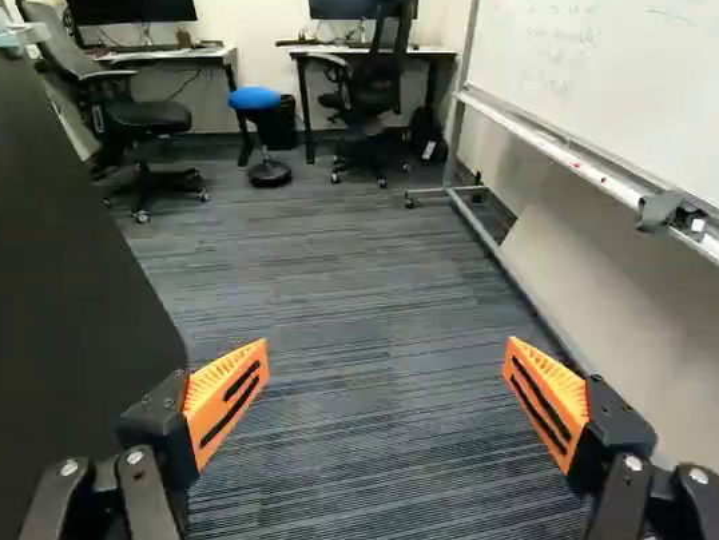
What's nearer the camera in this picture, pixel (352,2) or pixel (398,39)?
Pixel (398,39) is nearer.
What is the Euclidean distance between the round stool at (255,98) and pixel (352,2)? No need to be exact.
roughly 1.2 meters
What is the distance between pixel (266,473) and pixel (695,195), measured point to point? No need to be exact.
roughly 1.3 meters
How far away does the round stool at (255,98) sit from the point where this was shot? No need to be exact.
The camera is 2.0 meters from the round stool at (255,98).
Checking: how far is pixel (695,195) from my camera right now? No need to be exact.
About 0.7 meters from the camera.
